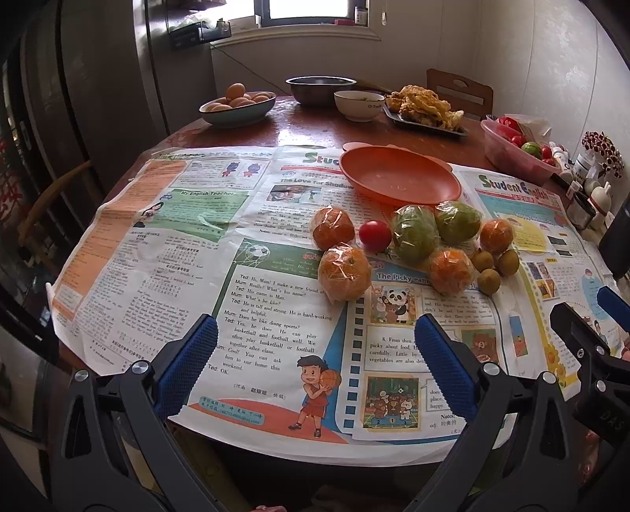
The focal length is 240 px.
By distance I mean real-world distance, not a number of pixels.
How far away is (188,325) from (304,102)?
0.583 metres

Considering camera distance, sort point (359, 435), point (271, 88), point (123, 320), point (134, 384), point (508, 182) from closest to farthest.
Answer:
point (134, 384) < point (359, 435) < point (123, 320) < point (508, 182) < point (271, 88)

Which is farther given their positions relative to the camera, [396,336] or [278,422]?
[396,336]

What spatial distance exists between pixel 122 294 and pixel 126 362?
0.073 m

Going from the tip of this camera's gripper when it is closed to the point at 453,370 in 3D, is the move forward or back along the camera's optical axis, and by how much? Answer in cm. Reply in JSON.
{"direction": "back", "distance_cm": 6.2}

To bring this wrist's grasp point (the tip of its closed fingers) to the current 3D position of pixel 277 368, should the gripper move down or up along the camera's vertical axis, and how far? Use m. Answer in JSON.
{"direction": "down", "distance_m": 0.043}

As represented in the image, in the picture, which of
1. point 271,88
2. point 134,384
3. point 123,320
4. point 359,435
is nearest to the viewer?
point 134,384

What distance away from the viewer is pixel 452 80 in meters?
0.868

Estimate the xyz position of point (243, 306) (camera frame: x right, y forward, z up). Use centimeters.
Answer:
(-5.7, 18.2, -4.3)

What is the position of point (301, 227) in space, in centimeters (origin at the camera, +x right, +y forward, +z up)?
(-1.4, 24.0, 2.4)

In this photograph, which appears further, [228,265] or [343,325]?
[228,265]

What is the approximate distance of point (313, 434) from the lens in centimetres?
11.9

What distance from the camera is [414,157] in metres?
0.312

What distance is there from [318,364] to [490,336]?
0.478 feet

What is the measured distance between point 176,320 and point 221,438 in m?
0.102

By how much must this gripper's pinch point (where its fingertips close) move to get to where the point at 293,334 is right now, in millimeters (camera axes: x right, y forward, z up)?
(-16, 37, -25)

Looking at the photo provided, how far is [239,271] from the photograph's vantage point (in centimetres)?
20.3

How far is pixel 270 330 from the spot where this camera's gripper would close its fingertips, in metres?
0.055

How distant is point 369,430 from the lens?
0.120 metres

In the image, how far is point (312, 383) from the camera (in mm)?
143

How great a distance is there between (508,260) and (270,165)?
32.3cm

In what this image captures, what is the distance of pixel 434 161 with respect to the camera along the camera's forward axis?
0.985 feet

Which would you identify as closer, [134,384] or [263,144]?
[134,384]

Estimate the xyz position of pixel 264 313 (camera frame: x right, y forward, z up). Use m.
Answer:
(-0.038, 0.179, -0.047)

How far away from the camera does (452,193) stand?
26.2 centimetres

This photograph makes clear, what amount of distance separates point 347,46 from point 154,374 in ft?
4.737

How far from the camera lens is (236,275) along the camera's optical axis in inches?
7.89
